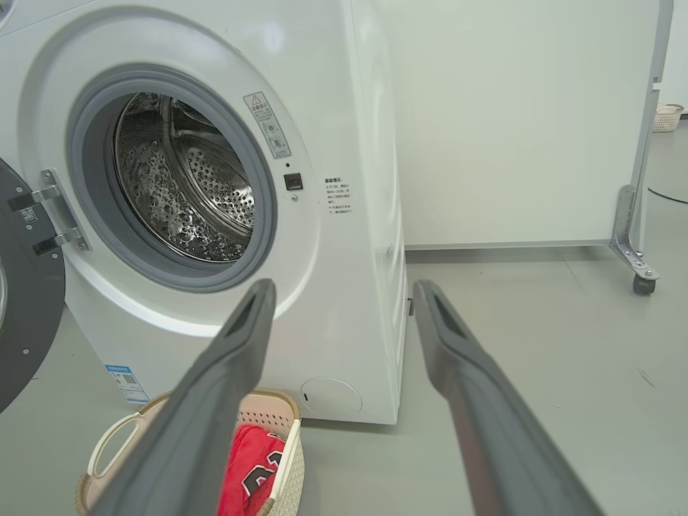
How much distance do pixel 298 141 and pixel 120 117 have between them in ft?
1.168

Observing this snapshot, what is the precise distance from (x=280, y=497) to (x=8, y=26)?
707mm

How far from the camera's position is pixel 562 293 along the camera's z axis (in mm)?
992

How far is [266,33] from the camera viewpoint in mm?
395

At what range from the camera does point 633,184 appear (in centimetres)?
99.0

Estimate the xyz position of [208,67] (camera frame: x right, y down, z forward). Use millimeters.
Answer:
(-168, -233, 433)

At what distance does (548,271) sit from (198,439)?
4.017 ft

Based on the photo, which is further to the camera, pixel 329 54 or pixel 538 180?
pixel 538 180

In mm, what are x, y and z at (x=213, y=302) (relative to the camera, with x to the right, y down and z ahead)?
(-232, 78, 600)

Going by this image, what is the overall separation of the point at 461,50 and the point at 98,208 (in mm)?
903

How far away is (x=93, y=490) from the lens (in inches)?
17.41

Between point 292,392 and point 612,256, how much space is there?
1.083 meters

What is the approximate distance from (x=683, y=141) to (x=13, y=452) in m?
3.399

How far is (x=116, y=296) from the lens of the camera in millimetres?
621

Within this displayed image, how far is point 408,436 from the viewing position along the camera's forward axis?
653mm

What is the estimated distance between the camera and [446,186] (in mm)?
1080

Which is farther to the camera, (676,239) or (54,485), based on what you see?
(676,239)

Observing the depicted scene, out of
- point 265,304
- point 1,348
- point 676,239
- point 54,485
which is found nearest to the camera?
point 265,304

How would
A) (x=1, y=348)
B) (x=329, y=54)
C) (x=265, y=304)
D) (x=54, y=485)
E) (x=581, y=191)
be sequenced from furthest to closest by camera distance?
(x=581, y=191)
(x=54, y=485)
(x=1, y=348)
(x=329, y=54)
(x=265, y=304)

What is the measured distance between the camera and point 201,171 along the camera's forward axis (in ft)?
2.904

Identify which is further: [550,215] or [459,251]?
[459,251]

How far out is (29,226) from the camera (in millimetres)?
513

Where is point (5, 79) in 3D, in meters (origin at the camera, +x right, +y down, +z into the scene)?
(-0.481, -0.255, 0.471)
